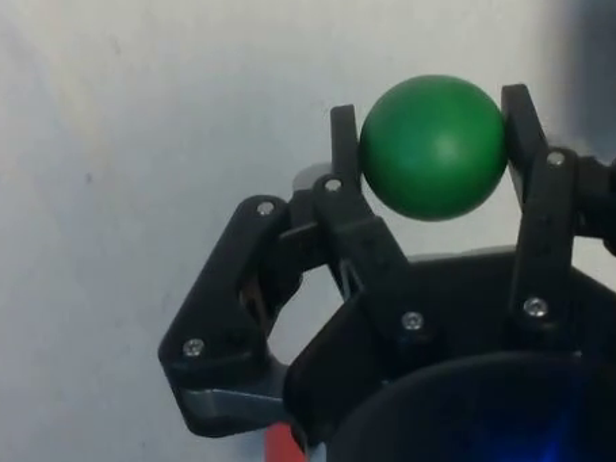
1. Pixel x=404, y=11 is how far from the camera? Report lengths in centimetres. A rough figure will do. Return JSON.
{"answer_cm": 40}
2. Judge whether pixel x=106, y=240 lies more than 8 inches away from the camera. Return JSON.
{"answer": true}
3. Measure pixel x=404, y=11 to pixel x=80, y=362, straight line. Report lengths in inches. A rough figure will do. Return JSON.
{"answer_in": 11}
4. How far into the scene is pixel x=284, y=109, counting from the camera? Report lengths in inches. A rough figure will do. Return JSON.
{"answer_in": 17}
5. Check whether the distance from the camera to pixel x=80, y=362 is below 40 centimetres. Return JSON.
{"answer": false}
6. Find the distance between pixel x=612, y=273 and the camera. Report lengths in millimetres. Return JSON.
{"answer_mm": 481}
